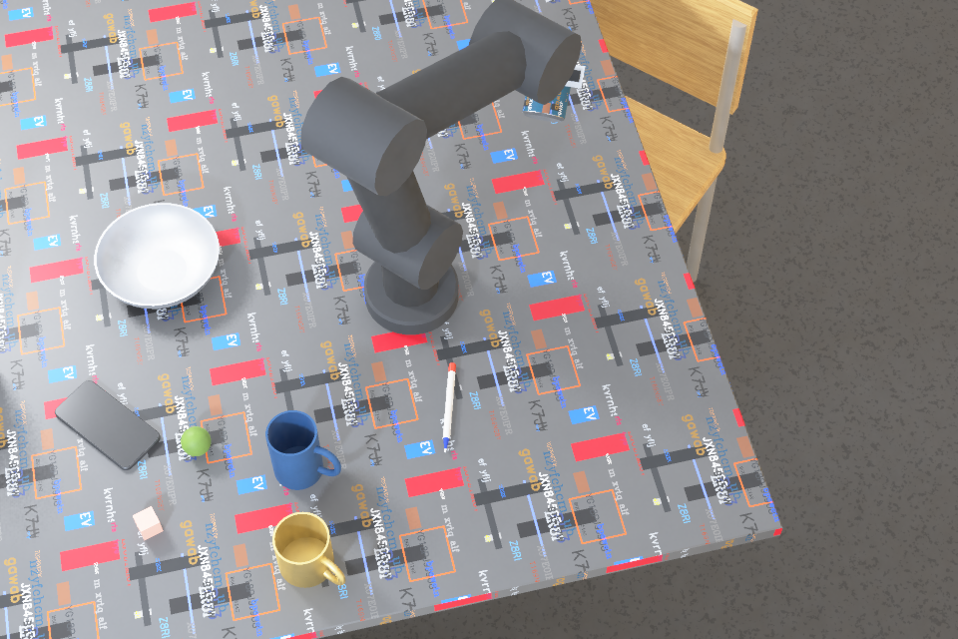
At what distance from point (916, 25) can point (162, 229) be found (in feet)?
7.253

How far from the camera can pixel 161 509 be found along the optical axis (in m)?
2.275

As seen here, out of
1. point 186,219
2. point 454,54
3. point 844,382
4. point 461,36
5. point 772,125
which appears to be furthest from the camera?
point 772,125

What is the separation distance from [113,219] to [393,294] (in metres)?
0.485

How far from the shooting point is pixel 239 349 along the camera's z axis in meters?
2.414

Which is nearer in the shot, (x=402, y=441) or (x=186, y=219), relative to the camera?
(x=402, y=441)

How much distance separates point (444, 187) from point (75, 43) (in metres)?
0.694

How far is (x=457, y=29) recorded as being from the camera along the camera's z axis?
2.749m

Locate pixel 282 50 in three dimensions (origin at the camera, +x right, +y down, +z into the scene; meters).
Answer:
(-0.329, -0.451, 2.725)

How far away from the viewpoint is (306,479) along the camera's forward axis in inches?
89.43

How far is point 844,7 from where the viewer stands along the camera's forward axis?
4000 millimetres

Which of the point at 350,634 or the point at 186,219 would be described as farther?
the point at 350,634

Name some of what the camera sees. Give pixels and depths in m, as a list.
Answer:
- pen [449, 404]: 2.352 m
- bowl [157, 256]: 2.499 m

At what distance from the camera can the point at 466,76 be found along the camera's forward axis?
2.112m

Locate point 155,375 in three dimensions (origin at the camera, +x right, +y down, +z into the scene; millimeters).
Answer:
(-477, 83, 2390)

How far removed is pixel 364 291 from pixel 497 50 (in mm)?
460

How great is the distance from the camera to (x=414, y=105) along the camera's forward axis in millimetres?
2049

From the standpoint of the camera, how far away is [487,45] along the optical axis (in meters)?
2.161
